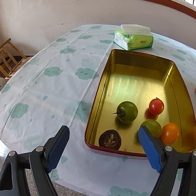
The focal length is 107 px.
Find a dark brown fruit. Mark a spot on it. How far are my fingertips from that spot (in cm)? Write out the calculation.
Where the fingertips would meet: at (103, 126), depth ≈ 13.1 cm
Dark brown fruit: at (110, 139), depth ≈ 14.6 cm
Ahead = object depth − fingertip depth = 14.6 − 13.1 = 1.5 cm
Right of the fingertips ≈ 1.0 cm
Down from the fingertips ≈ 2.4 cm
Total distance = √(ahead² + right² + down²) = √(1.5² + 1.0² + 2.4²) = 3.0 cm
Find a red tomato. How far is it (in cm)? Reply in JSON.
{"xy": [156, 107], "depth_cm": 17.7}
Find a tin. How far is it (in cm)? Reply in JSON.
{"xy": [139, 57], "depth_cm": 25.5}
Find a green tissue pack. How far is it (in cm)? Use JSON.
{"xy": [133, 40], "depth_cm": 31.8}
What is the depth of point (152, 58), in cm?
24.7
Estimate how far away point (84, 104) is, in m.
0.21
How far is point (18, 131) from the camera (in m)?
0.17
